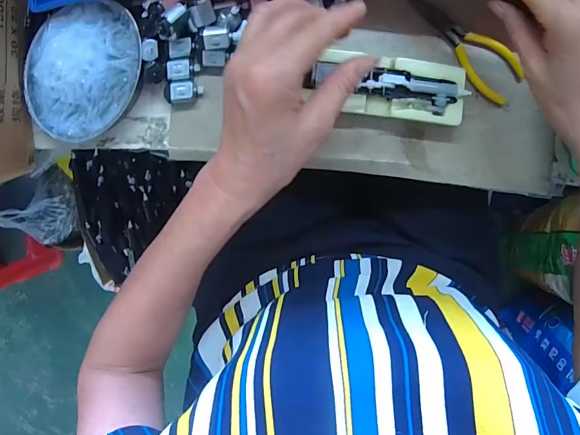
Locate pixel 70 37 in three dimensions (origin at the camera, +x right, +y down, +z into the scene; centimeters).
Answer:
(-20.3, -16.5, 29.6)

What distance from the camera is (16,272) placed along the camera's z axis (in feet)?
3.120

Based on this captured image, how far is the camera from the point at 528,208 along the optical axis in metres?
1.067

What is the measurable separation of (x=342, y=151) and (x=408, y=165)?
0.057 metres

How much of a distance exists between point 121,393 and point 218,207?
16.4cm

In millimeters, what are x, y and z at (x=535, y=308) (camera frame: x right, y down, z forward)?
(694, 258, 950)

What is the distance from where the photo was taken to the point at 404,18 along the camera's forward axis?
0.296 meters

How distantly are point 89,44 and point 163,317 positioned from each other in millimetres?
247

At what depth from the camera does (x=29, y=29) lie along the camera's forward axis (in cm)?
31.4

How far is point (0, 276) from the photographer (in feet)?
2.786

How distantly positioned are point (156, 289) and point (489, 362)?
0.716 ft

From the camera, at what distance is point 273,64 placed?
0.645ft

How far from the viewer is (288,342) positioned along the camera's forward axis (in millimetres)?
222

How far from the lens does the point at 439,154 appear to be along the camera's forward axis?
31.5 cm

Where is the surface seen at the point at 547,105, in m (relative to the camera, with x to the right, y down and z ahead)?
(0.157, -0.070, 0.200)

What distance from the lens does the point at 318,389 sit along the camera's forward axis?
0.616ft
